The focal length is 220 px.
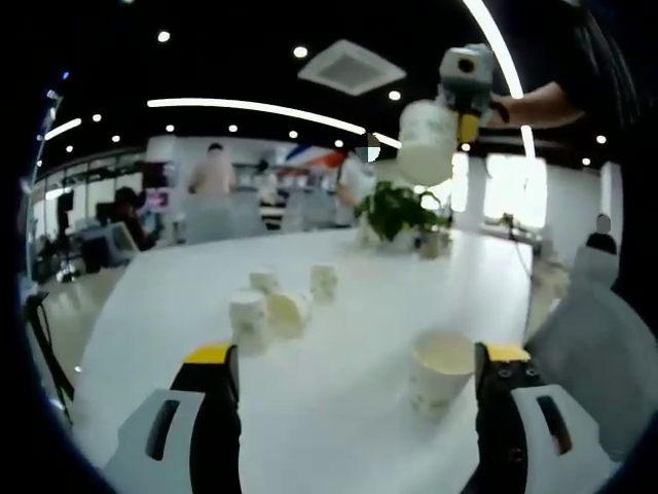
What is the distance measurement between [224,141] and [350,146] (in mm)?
3518

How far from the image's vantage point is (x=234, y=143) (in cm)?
412.7

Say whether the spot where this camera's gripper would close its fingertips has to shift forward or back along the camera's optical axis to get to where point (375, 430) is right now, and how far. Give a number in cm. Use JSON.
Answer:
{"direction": "forward", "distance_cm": 4.3}

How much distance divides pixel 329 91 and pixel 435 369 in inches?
160.38

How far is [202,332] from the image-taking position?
0.948ft

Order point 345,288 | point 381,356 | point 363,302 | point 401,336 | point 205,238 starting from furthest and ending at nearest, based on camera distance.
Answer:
1. point 205,238
2. point 345,288
3. point 363,302
4. point 401,336
5. point 381,356

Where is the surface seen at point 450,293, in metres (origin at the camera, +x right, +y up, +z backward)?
(0.255, -0.103, -0.514)

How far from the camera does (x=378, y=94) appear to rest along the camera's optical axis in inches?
118.90

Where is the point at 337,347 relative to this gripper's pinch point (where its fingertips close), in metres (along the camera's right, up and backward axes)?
(-0.017, -0.090, -0.184)

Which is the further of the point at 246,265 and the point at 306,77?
the point at 306,77

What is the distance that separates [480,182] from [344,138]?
3918 mm

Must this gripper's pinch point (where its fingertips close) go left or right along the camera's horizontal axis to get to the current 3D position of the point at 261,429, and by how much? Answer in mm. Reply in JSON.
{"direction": "left", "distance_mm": 87}

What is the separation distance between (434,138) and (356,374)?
11.07 inches

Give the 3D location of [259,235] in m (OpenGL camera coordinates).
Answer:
(-0.510, 0.102, -1.151)

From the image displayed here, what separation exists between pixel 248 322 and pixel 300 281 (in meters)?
0.298

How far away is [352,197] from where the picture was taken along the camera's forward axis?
1650 millimetres

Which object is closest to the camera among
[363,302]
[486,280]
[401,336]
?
[401,336]

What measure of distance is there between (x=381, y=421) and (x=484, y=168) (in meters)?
5.942

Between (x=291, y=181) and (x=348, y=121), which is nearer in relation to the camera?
(x=348, y=121)

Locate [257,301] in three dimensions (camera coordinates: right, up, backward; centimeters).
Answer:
(-12.4, -6.3, -26.8)

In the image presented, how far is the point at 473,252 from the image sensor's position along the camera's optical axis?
1.018 meters

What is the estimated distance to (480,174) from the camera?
4619 millimetres

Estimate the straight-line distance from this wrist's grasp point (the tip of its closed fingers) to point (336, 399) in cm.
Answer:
14.4

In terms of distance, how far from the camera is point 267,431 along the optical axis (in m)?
0.152

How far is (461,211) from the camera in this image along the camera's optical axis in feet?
16.829

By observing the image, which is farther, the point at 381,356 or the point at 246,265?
the point at 246,265

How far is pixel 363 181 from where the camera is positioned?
1.673 meters
